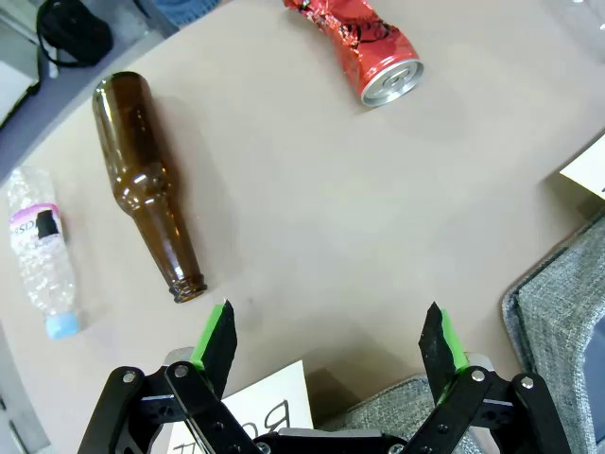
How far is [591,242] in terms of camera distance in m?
0.172

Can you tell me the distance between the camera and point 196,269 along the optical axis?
0.777 ft

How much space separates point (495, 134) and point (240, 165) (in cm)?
20.1

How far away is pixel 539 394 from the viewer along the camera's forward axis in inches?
3.03

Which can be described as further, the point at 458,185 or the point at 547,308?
the point at 458,185

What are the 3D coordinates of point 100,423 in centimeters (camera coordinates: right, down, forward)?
(-5.3, 5.0, 6.9)

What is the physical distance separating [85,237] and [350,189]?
9.66 inches

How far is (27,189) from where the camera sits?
0.256 m

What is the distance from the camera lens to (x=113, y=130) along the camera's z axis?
0.743 ft

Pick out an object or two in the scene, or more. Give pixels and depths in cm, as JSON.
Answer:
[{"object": "small plastic bottle", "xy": [41, 250], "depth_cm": 24.3}]

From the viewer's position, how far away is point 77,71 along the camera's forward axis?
1.356 meters

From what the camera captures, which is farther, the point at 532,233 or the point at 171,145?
the point at 171,145

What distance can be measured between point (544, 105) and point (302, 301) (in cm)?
25.6

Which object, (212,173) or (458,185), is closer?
(458,185)

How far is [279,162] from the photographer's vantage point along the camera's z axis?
25.5cm

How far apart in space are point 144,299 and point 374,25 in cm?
27.9

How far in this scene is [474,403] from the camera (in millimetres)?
77

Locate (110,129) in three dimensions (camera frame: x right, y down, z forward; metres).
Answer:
(-0.148, -0.079, 0.227)
